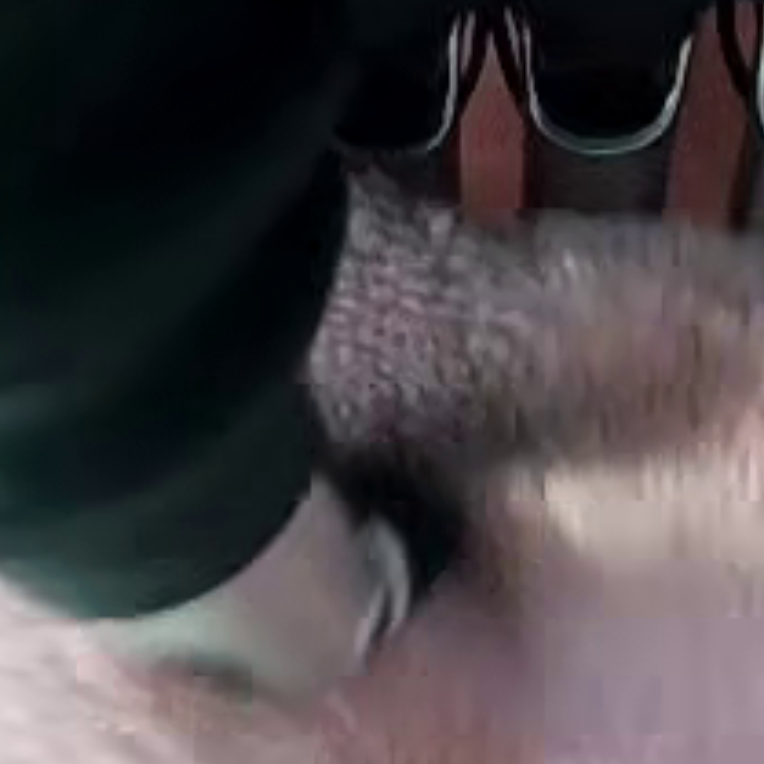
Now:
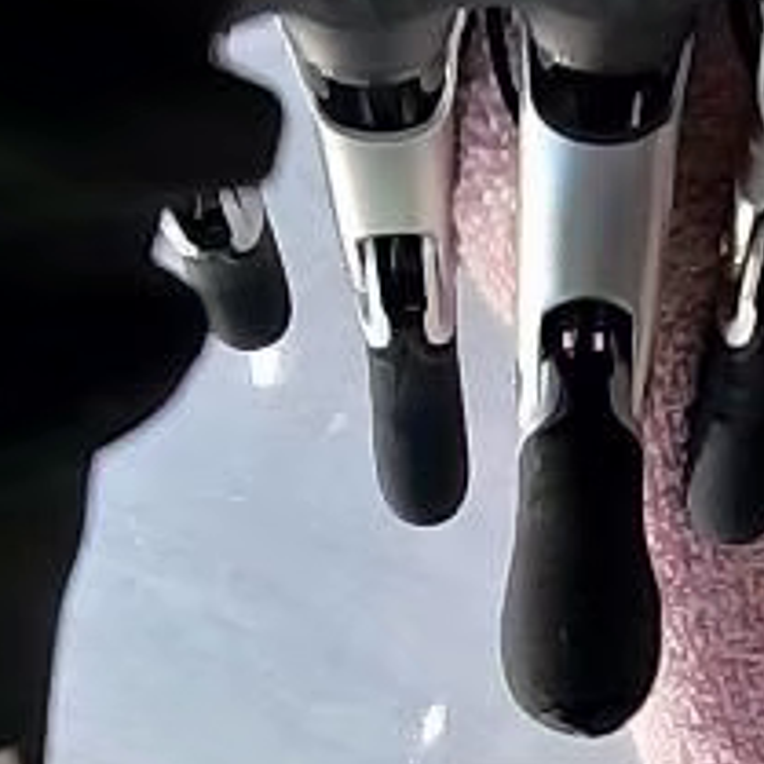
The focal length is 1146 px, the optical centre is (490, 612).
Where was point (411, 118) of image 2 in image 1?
moved
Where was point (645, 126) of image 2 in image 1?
moved
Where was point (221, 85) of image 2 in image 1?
on the gripper
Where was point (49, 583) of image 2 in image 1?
on the gripper
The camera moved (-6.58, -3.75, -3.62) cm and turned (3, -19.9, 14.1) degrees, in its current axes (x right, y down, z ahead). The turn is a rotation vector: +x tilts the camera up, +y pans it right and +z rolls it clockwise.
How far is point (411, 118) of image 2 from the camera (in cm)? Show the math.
In image 1: it moved, so can't triangulate
Estimated depth ~ 12.3 cm
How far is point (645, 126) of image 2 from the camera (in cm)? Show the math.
In image 1: it moved, so can't triangulate
Estimated depth ~ 12.0 cm
